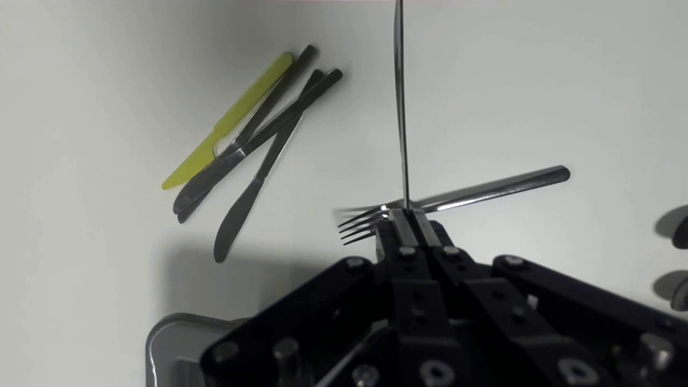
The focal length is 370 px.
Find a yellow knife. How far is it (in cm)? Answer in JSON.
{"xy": [201, 156], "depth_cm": 35.7}
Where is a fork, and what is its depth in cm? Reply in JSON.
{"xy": [552, 175], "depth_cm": 31.8}
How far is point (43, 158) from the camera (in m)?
0.381
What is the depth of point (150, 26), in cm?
34.2
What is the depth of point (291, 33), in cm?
32.7
